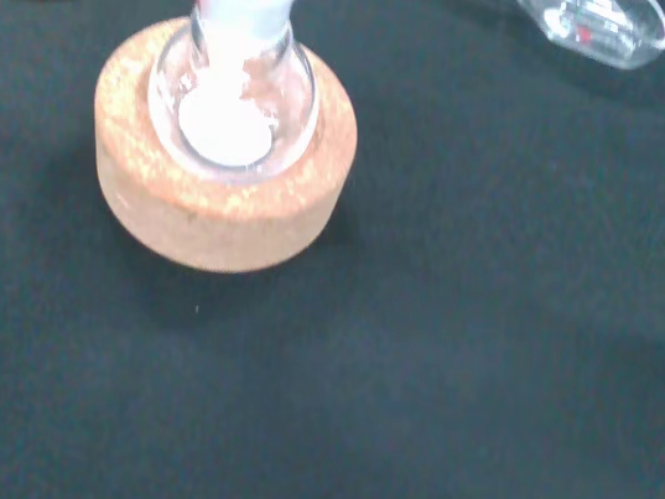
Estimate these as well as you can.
Q: Camera-to-surface at (234, 424) range?
a) 316 mm
b) 726 mm
c) 209 mm
d) 479 mm
A: c)
Q: Camera-to-surface at (15, 58) range?
a) 130 mm
b) 253 mm
c) 67 mm
A: b)
Q: Camera-to-surface at (201, 190) range?
a) 585 mm
b) 415 mm
c) 295 mm
d) 209 mm
A: d)
Q: Camera-to-surface at (88, 405) range?
a) 201 mm
b) 97 mm
c) 416 mm
A: a)
Q: Camera-to-surface at (438, 216) range?
a) 125 mm
b) 266 mm
A: b)
Q: Camera-to-surface at (510, 390) range?
a) 237 mm
b) 461 mm
A: a)
